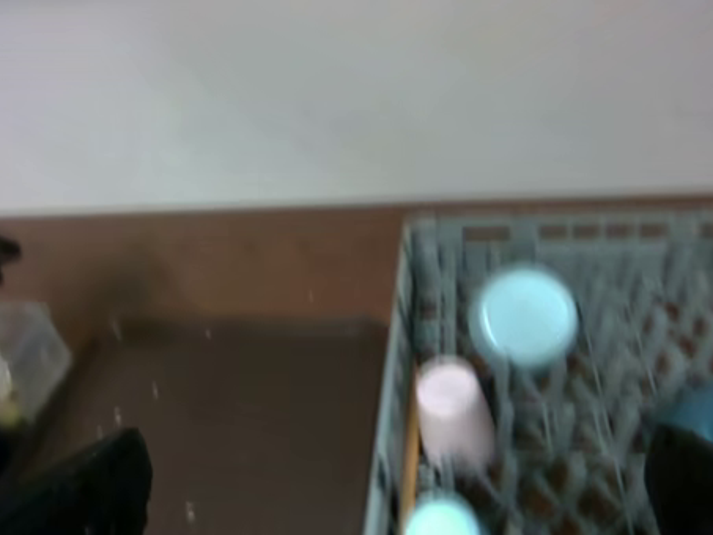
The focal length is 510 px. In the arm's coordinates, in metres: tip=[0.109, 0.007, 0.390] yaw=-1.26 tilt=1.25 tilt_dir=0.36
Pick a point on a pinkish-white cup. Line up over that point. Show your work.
Pinkish-white cup: pixel (455, 416)
Where the gripper would land: below the image
Gap right in the image ~ 0.018 m
Gap up in the image ~ 0.197 m
Image right, in the arm's axes = (cos(yaw), sin(yaw)) = (cos(-1.26), sin(-1.26)) = (0.306, -0.952)
Image up, in the arm's axes = (-sin(yaw), cos(yaw)) = (0.952, 0.306)
Move = gap right * image right + gap up * image up = 0.018 * (0.306, -0.952) + 0.197 * (0.952, 0.306) = (0.193, 0.043) m
Goal = tip + move = (0.109, 0.007) + (0.193, 0.043) = (0.302, 0.050) m
Distance to move = sqrt(0.193**2 + 0.043**2) = 0.198 m
Lined up already (within 0.02 m)? 0.198 >= 0.02, so no
